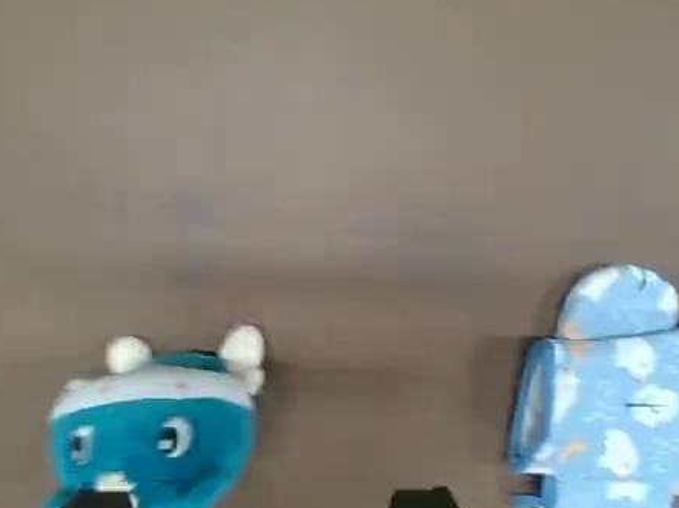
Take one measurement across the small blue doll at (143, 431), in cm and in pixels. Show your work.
Physical size ≈ 13.6 cm
Endpoints: (49, 427), (253, 437)
Size in pixels = sqrt((253 - 49)^2 + (437 - 427)^2) = 204 px
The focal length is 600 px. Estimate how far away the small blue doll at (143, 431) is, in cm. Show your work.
Distance from the camera = focal length * physical size / size in pixels = 600 * 13.6 / 204 = 40.0 cm
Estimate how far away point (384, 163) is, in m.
0.509
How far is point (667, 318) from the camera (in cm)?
52.9
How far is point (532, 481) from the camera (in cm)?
57.7
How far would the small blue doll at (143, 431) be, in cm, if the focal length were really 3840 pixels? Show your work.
Distance from the camera = focal length * physical size / size in pixels = 3840 * 13.6 / 204 = 256.0 cm
